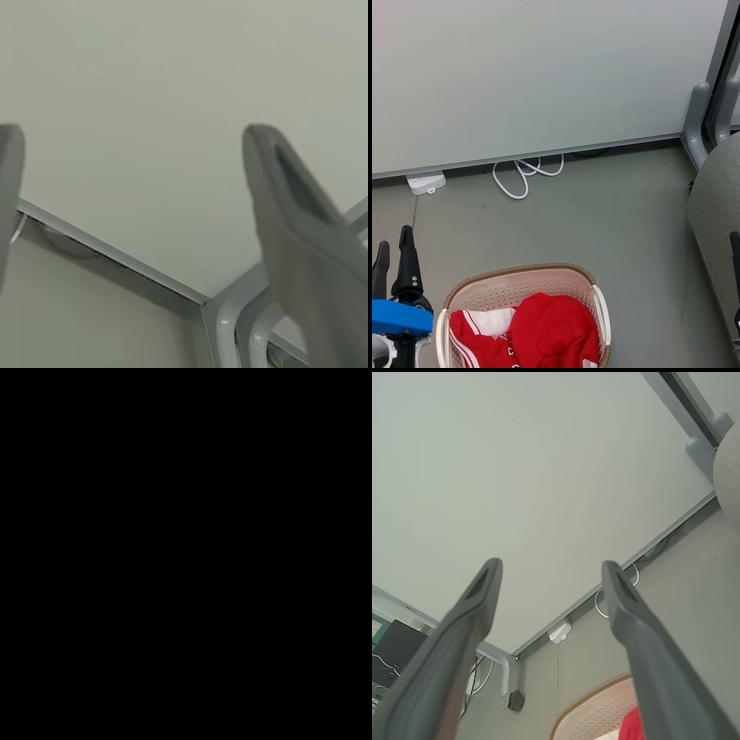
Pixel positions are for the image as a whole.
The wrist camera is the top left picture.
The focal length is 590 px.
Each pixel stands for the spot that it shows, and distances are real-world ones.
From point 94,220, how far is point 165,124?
189 mm

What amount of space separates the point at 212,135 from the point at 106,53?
0.589 feet

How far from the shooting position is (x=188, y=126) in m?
0.744

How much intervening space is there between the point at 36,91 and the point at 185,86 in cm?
18.0

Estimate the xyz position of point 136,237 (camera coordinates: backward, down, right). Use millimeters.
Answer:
(-862, 75, -68)

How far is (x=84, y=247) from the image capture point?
949 mm

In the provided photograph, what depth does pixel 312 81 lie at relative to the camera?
719 mm

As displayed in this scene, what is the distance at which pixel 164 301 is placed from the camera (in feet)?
3.342

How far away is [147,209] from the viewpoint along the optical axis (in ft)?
2.720

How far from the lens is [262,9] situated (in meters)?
0.648

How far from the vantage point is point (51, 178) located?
775 millimetres

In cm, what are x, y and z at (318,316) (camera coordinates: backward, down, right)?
(-7.5, 1.6, 1.6)

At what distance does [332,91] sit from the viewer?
0.733 metres

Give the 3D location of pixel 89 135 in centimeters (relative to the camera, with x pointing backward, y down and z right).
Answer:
(-73.5, -6.2, -11.8)

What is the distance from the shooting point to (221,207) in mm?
841

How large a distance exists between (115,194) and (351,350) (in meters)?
0.746
